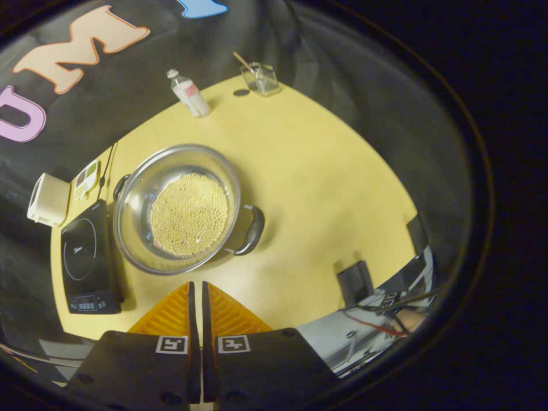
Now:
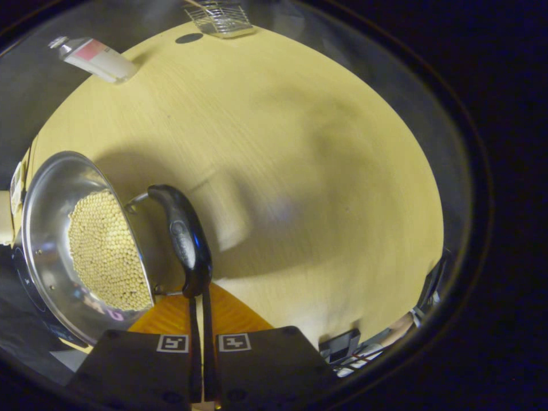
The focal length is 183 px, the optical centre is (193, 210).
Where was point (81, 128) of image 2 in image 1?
[170, 141]
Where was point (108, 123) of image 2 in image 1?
[195, 141]
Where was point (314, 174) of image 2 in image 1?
[305, 167]
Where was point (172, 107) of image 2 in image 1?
[237, 138]
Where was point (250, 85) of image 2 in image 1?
[276, 129]
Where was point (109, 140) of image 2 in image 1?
hidden
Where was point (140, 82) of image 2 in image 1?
[215, 121]
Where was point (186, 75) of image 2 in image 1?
[244, 121]
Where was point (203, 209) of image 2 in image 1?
[254, 182]
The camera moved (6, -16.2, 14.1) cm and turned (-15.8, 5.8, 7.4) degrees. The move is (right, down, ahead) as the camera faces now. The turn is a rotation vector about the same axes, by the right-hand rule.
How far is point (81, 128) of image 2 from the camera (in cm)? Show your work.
In image 1: (170, 141)
Lens distortion: too large to triangulate
Depth by eye: about 25.8 cm
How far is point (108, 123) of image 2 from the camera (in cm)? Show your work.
In image 1: (195, 141)
Lens distortion: too large to triangulate
Depth by eye: about 22.7 cm
